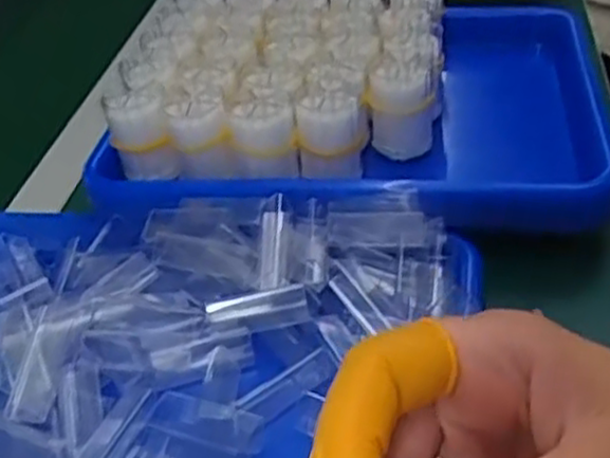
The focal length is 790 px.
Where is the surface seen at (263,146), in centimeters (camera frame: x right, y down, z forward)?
(-2.5, -5.0, 48.1)

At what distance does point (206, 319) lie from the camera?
1.426 ft

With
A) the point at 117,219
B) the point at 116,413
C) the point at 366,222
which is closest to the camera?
the point at 116,413

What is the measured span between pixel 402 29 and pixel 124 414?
1.035 feet

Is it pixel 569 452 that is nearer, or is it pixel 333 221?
pixel 569 452

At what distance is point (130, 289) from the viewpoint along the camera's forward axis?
45.4 centimetres

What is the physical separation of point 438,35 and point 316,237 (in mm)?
185

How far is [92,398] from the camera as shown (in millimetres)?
397

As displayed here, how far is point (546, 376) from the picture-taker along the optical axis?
20.0cm

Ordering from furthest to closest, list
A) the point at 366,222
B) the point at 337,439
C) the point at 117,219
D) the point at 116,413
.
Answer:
1. the point at 117,219
2. the point at 366,222
3. the point at 116,413
4. the point at 337,439

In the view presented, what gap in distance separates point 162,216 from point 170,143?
0.051 metres

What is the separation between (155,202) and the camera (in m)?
0.489

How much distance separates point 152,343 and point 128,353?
0.014 metres

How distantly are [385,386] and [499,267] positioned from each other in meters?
0.297

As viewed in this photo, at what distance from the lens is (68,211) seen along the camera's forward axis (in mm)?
537

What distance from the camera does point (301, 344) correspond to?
1.397ft

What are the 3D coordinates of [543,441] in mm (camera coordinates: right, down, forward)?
(60, 53, 198)

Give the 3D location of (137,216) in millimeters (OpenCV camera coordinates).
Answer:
(-103, -8, 493)

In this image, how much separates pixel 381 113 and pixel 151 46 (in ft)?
0.567

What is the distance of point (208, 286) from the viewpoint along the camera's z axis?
444 mm

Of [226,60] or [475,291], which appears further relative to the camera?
[226,60]

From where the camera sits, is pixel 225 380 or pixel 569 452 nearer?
pixel 569 452

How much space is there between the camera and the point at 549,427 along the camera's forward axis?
0.196 m
